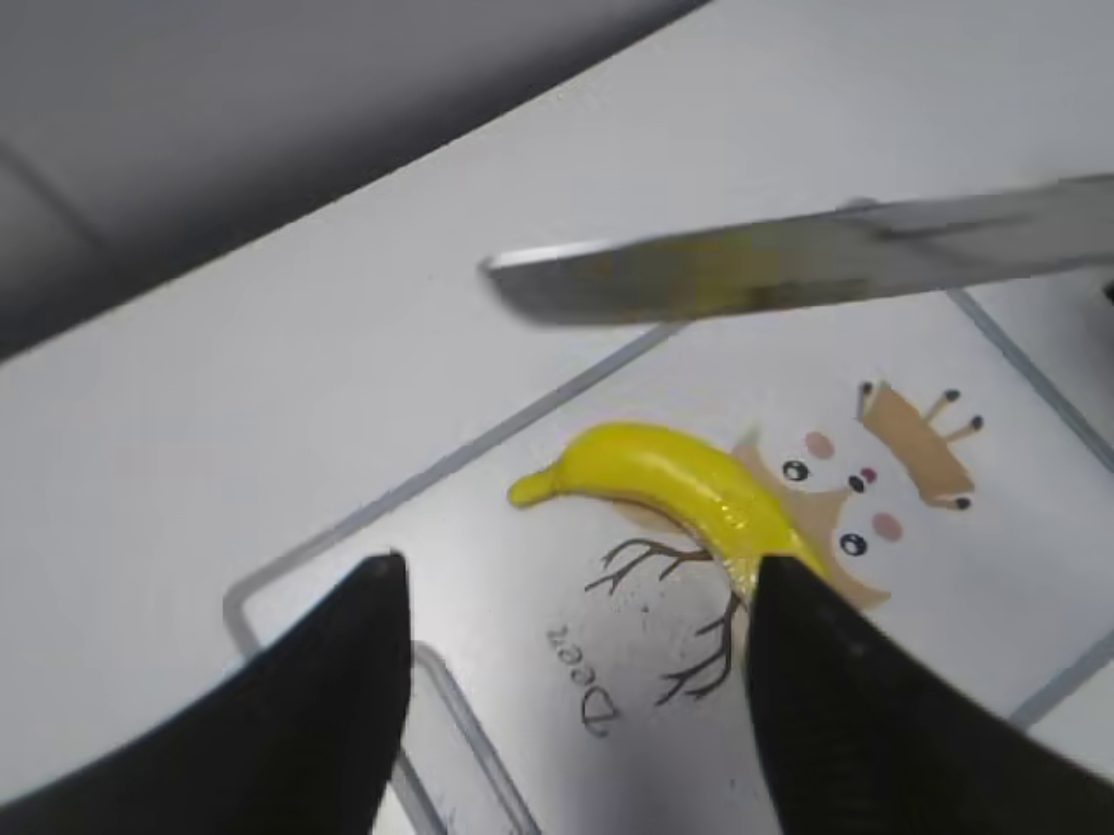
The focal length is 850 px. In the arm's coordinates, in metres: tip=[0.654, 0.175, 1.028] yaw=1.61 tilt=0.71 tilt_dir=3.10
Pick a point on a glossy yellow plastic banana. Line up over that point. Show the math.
Glossy yellow plastic banana: at (658, 468)
Spot straight below the gripper: (523, 678)
Offset right in the image ~ 0.052 m
Offset up in the image ~ 0.081 m
Image right, in the arm's axes = (cos(yaw), sin(yaw)) = (cos(1.61), sin(1.61)) = (-0.039, 0.999)
Image up, in the arm's axes = (-sin(yaw), cos(yaw)) = (-0.999, -0.039)
Move = offset right * image right + offset up * image up = 0.052 * (-0.039, 0.999) + 0.081 * (-0.999, -0.039) = (-0.083, 0.049) m
New position = tip + move = (0.654, 0.175) + (-0.083, 0.049) = (0.571, 0.224) m
Distance to move = sqrt((-0.083)**2 + 0.049**2) = 0.096 m
Already lined up (within 0.02 m)? 0.096 >= 0.02, so no
